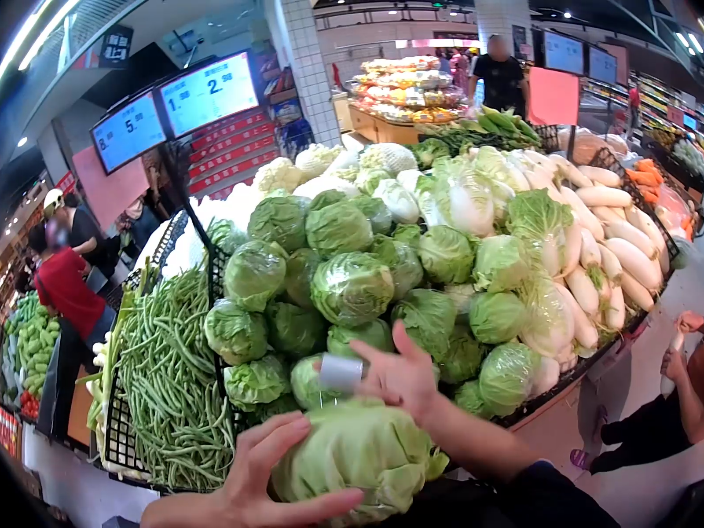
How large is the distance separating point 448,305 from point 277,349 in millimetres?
346

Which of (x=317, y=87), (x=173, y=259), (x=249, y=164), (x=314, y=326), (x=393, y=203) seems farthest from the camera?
(x=249, y=164)

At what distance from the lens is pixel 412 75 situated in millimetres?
2339

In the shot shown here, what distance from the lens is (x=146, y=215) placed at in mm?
1800

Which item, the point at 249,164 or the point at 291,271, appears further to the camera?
the point at 249,164

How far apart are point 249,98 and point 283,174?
1.443 feet

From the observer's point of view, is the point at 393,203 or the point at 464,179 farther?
the point at 393,203

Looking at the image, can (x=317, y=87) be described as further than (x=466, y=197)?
Yes

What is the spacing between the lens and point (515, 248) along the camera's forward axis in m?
0.44

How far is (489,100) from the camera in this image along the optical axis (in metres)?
1.89

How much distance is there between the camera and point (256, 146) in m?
2.94

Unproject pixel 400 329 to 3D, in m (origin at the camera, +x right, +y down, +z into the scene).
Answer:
(0.055, 0.076, 0.303)

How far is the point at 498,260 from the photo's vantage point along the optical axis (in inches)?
17.17

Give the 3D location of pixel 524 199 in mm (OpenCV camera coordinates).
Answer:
(408, -151, 533)

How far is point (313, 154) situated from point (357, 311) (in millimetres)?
748

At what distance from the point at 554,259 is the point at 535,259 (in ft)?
0.17

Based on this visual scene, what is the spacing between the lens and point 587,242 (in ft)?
1.73

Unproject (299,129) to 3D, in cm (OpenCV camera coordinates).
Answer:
(-51.0, -125.7, 229.4)

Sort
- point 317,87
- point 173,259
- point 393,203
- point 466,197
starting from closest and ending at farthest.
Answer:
point 466,197
point 393,203
point 173,259
point 317,87

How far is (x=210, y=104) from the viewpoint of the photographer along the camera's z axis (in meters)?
0.47

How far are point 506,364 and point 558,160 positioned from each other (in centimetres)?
88.7

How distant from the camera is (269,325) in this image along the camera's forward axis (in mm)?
500

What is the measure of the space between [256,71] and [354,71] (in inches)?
126.70
